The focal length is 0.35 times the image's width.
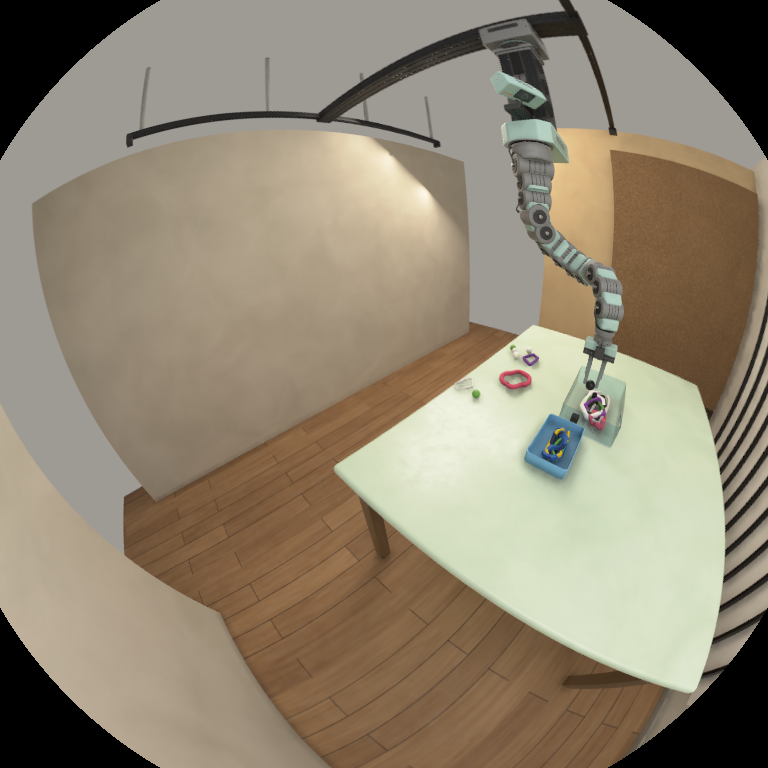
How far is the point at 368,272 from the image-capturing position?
6.975ft

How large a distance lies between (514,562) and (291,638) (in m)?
1.086

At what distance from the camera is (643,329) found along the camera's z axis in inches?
55.66

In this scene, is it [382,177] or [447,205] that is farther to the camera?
[447,205]

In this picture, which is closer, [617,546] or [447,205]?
[617,546]

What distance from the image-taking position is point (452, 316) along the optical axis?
315.4 cm

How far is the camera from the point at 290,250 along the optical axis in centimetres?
161.9

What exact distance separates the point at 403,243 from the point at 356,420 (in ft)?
5.429

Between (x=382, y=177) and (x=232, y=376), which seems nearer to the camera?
(x=232, y=376)

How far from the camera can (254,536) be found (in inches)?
50.09

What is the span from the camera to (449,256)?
2744 millimetres

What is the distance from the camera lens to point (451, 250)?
2.732 m

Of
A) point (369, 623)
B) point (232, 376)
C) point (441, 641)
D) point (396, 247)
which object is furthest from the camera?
point (396, 247)

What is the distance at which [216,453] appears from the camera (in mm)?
1722

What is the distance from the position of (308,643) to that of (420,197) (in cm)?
337.4

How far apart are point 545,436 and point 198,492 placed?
2.158 meters

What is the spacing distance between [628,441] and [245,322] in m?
2.147

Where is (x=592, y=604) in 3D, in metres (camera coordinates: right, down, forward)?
(0.468, 0.495, 0.319)

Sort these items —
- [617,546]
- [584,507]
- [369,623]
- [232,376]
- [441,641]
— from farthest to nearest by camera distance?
[232,376] → [369,623] → [441,641] → [584,507] → [617,546]

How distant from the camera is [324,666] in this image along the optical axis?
2.188 feet

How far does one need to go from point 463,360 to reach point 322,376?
154.9 centimetres

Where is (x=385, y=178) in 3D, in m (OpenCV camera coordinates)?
(0.013, -1.779, 1.847)

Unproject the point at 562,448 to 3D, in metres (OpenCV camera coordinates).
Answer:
(0.567, 0.205, 0.705)
